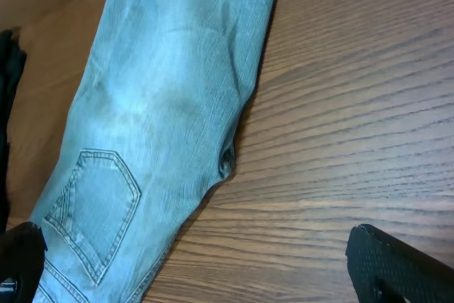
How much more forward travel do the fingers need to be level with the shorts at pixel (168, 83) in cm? ~27.9 centimetres
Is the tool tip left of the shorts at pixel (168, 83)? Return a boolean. false
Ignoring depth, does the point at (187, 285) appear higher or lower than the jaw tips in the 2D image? lower
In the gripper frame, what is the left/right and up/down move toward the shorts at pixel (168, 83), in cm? left: 3.2 centimetres, down: 4.2 centimetres
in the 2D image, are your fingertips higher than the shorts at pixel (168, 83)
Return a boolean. false
